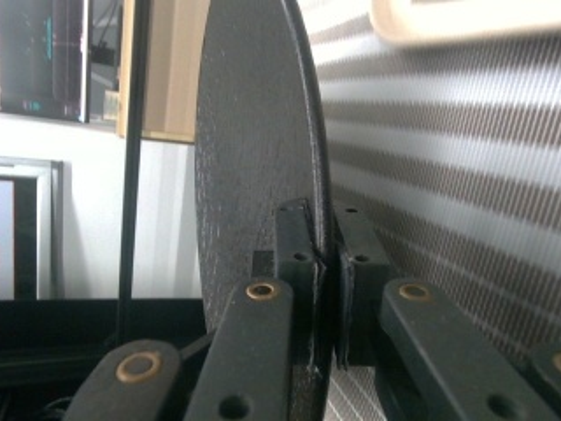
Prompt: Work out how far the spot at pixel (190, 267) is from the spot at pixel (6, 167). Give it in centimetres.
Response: ~70.6 centimetres

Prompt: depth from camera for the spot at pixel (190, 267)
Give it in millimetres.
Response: Depth: 1521 millimetres.

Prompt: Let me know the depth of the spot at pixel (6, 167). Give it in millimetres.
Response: Around 1137 millimetres.

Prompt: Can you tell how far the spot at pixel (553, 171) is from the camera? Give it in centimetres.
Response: Estimated at 10.9 centimetres.

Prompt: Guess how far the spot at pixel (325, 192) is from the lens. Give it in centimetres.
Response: About 9.0 centimetres from the camera.

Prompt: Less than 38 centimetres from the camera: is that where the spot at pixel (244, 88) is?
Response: yes

